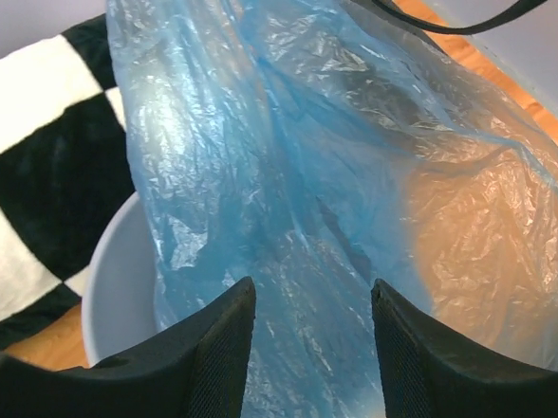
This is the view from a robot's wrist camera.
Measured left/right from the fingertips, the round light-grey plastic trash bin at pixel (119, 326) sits 14.7 cm left.
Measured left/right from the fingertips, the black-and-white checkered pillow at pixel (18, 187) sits 30.8 cm left.
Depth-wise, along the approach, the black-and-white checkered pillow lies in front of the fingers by 21.8 cm.
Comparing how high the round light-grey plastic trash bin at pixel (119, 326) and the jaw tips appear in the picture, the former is lower.
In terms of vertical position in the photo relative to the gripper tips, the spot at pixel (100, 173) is further up.
